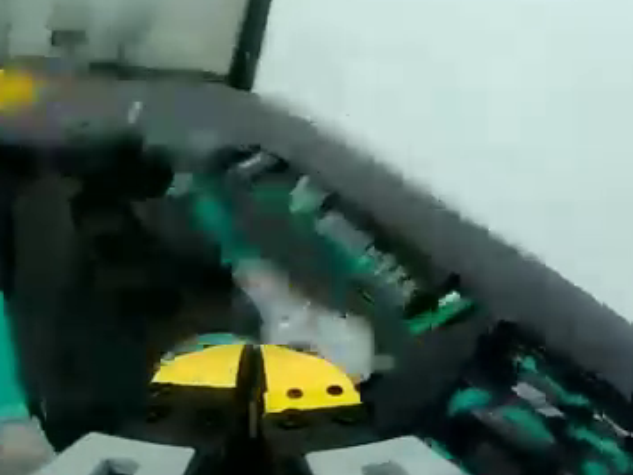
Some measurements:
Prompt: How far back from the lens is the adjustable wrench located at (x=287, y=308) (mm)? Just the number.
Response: 178

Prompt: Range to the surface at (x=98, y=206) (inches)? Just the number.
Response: 8.0

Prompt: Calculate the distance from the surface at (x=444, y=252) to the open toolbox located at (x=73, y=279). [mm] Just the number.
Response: 248

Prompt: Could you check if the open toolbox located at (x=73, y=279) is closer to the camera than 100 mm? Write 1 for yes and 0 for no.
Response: 0

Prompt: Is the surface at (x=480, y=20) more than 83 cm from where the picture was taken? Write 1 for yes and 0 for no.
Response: 0

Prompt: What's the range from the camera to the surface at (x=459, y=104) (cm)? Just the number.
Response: 50.7

